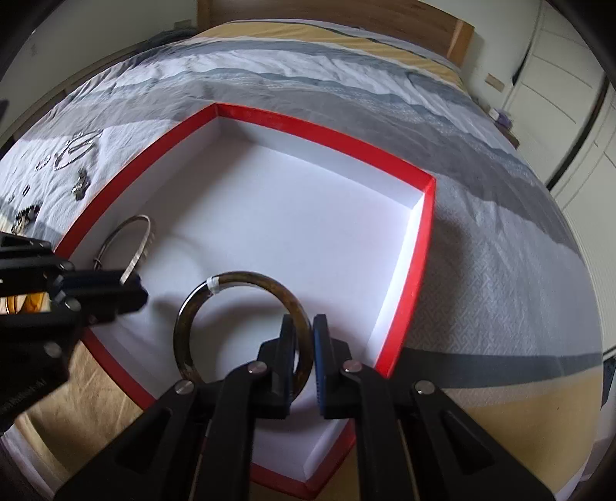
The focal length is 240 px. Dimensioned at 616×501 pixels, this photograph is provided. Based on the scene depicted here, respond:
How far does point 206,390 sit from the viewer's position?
0.07 m

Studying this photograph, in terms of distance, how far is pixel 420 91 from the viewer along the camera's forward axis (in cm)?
48.0

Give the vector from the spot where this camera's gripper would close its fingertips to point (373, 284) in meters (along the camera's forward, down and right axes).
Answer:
(0.014, -0.021, 0.041)

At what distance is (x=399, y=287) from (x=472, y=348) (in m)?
0.07

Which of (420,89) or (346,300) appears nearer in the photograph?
(346,300)

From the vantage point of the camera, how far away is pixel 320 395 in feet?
0.23

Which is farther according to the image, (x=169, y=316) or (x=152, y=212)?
(x=152, y=212)

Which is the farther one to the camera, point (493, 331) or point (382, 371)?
point (493, 331)

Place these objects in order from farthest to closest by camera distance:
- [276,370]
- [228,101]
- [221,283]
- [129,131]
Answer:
[228,101] → [129,131] → [221,283] → [276,370]

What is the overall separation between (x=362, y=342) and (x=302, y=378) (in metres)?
0.04

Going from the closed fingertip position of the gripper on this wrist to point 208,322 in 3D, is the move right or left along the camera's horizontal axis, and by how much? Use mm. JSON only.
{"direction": "left", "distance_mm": 55}

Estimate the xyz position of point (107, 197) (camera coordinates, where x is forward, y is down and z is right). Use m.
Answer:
(0.124, -0.046, -0.145)

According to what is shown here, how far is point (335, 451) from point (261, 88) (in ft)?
1.39

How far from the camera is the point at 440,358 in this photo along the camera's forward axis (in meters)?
0.12

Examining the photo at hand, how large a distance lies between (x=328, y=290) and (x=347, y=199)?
7.7 cm

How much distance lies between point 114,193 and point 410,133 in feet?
1.11

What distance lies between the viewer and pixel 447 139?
28.0 cm

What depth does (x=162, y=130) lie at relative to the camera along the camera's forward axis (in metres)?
0.21

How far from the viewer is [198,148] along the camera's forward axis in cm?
19.0

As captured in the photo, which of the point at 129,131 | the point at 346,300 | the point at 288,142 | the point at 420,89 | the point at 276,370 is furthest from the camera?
the point at 420,89

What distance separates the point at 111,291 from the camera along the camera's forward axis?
0.294 ft

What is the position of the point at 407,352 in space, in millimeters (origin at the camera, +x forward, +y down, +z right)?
(122, 54, 60)

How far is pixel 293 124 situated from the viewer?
6.51 inches

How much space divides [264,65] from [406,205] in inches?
18.86

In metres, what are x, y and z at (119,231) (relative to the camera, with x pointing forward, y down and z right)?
(0.142, -0.022, -0.144)

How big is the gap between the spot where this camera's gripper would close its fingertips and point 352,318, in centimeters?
2.7

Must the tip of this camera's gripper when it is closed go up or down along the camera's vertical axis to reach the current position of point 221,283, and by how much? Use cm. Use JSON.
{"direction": "up", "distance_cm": 2.4}
